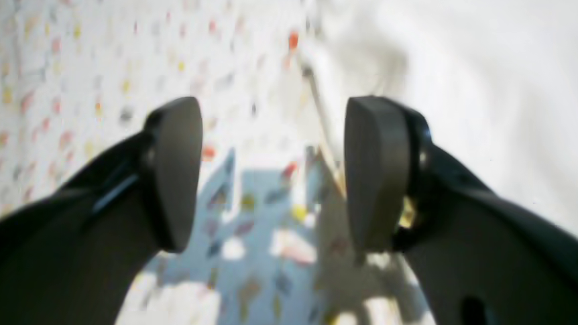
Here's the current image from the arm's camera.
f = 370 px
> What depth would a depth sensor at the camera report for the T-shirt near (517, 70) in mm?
239 millimeters
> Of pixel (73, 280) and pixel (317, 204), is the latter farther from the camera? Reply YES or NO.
YES
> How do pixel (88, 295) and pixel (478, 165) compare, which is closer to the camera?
pixel (88, 295)
